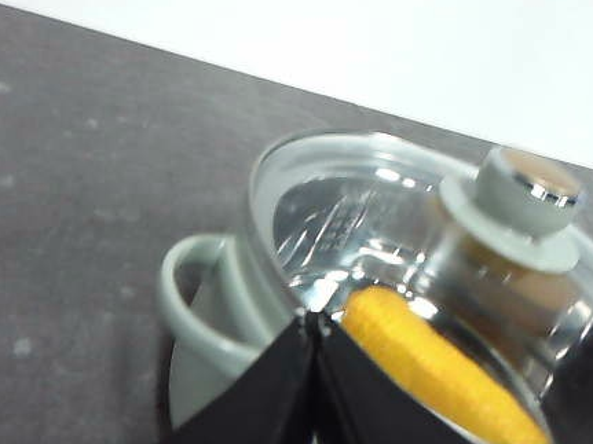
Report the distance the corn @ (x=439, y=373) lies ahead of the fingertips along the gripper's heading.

15.5 cm

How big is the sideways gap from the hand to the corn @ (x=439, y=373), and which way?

6.5 cm to the right

